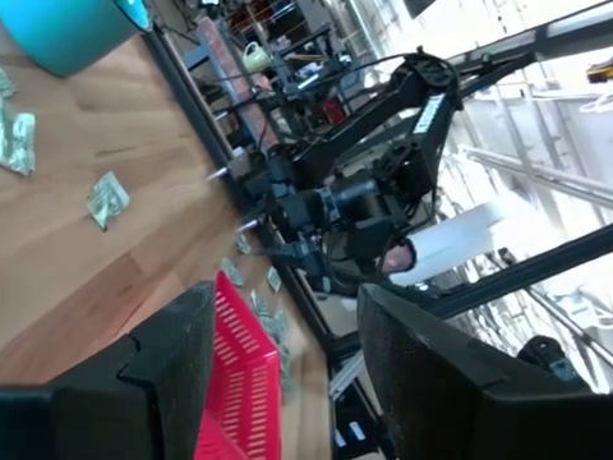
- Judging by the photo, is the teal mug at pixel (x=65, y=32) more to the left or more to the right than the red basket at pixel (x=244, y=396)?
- Left.
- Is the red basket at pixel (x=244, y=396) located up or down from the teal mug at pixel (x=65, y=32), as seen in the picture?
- Down.
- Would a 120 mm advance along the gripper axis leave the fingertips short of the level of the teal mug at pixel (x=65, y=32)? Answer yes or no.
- Yes.
